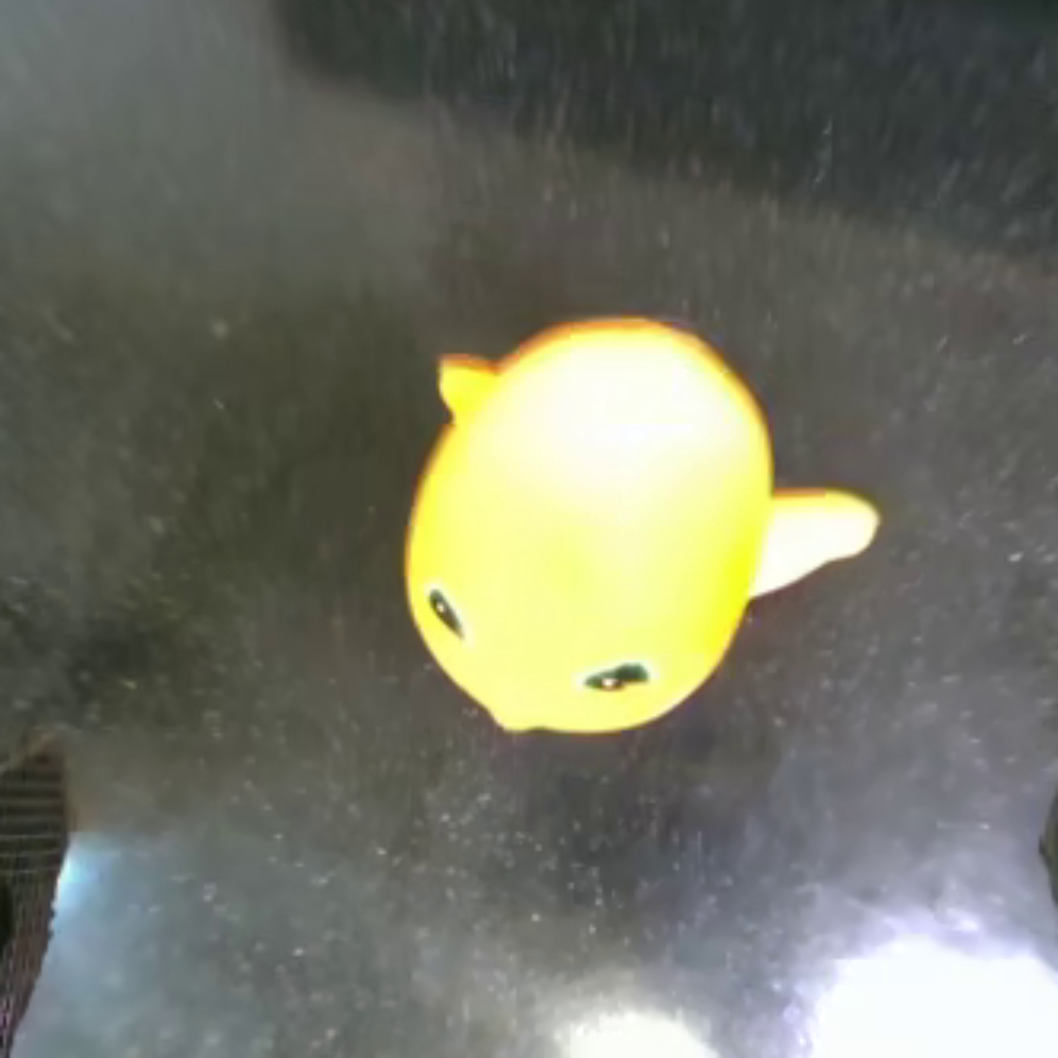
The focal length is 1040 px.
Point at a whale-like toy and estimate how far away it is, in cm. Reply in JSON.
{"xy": [597, 527], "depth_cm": 16.3}
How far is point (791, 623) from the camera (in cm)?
28.2
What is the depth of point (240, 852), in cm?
28.8
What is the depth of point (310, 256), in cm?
33.1
